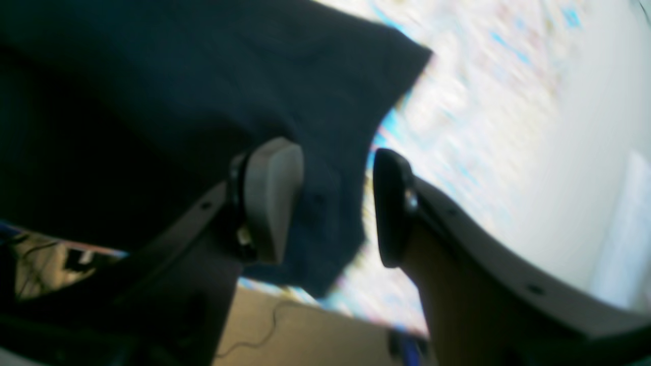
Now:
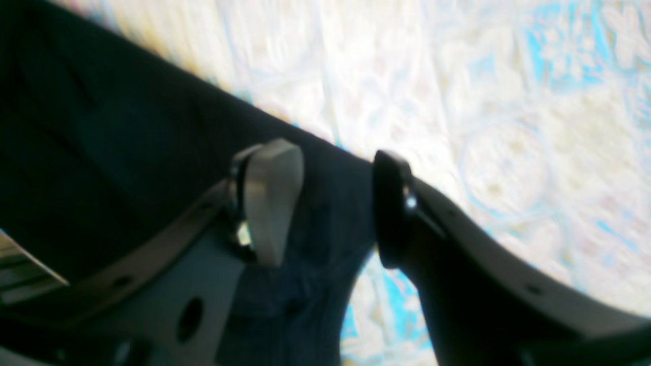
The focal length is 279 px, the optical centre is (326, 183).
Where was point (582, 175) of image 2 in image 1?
[484, 32]
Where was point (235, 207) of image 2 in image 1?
on the gripper
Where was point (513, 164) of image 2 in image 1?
[427, 17]
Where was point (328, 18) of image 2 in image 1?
out of view
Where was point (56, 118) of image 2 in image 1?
out of view
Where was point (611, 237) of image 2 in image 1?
[503, 93]
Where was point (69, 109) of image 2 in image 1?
out of view
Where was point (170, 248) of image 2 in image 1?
on the gripper
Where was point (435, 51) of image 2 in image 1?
out of view
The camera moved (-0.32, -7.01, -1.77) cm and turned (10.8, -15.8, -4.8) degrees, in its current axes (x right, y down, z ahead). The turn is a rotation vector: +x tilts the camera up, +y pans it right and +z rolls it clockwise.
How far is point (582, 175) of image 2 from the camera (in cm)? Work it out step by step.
In image 1: (484, 32)
Lens distortion: small
Without the rotation = (484, 32) rotated by (-10.8, 15.8, 4.8) degrees = (600, 87)
Parallax in y = 87 - 175 = -88 px
Pixels from centre = 87 - 183 = -96 px
Depth = (focal length × move down - pixels from centre × move ahead) / parallax = (279 × (-7.01) - (-96) × (-1.77)) / (-88) = (-1955.79 - 169.92) / (-88) = -2125.71 / (-88) = 24.2 cm
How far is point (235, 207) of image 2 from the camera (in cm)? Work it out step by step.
In image 1: it moves with the camera, so can't triangulate
Estimated depth ≈ 8.8 cm
